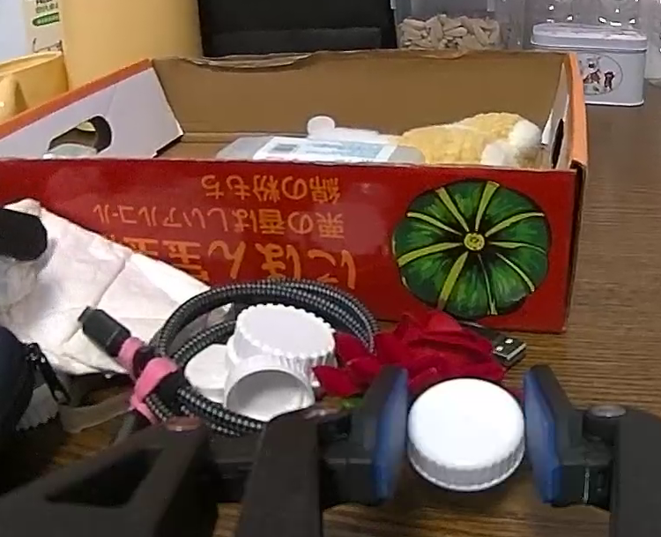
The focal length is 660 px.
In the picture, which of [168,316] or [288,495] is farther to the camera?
[168,316]

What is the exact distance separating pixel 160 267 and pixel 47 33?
20.79 inches

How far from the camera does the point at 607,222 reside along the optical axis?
33.3 centimetres

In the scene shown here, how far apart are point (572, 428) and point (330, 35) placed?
58.1 centimetres

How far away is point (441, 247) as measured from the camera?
244 mm

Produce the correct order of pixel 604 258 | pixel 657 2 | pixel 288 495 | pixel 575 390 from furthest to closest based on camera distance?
pixel 657 2 > pixel 604 258 > pixel 575 390 > pixel 288 495

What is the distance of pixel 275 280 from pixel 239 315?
2.1cm

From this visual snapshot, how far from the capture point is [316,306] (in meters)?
0.249

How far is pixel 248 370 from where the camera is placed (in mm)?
213

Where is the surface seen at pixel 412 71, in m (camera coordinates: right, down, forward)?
(0.055, -0.137, 0.441)

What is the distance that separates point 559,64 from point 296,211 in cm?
24.9

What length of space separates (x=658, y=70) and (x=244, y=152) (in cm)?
51.3

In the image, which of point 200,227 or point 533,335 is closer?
point 533,335

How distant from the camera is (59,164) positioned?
0.933ft

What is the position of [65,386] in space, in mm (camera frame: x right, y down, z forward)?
(-101, 44, 231)

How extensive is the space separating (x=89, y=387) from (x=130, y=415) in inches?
1.31

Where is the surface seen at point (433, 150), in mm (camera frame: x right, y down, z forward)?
(45, -53, 286)

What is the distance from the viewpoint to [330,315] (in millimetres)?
246

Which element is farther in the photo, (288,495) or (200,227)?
(200,227)

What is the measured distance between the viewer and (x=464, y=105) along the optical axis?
44.0cm

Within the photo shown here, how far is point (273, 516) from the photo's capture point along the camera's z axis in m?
0.072

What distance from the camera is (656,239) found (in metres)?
0.311

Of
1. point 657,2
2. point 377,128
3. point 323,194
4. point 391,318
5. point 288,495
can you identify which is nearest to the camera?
point 288,495
